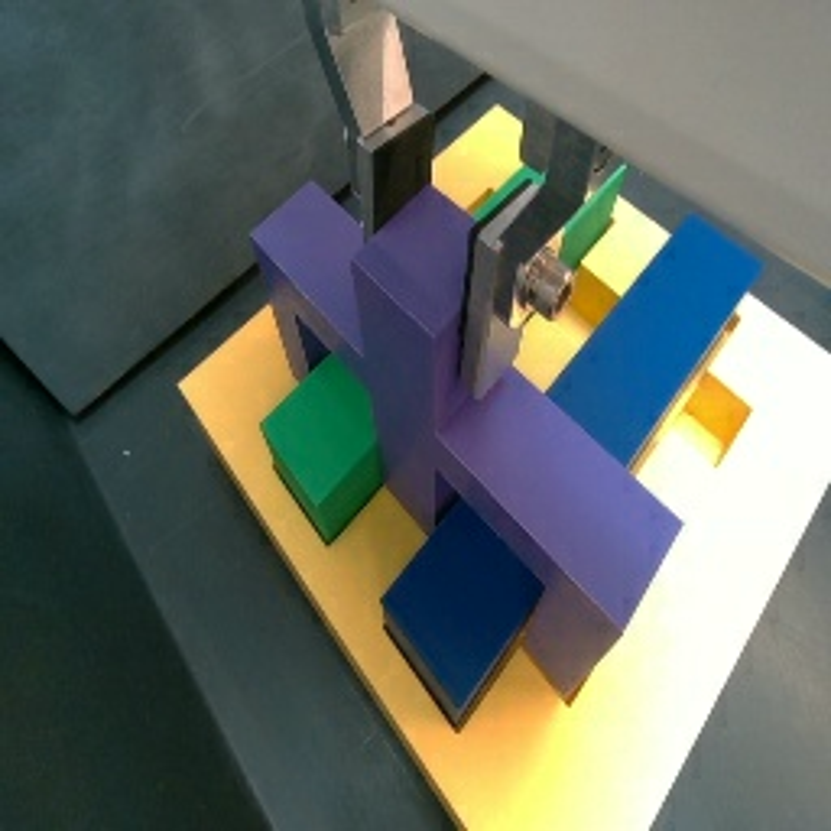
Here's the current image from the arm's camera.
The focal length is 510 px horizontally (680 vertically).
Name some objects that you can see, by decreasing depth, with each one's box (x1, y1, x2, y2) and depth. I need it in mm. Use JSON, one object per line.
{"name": "green block", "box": [474, 166, 626, 269], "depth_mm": 247}
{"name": "yellow board", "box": [182, 299, 831, 831], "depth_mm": 214}
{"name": "blue block", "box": [549, 217, 760, 464], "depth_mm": 204}
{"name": "green block", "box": [260, 357, 383, 542], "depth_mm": 194}
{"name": "blue block", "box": [383, 503, 542, 727], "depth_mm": 166}

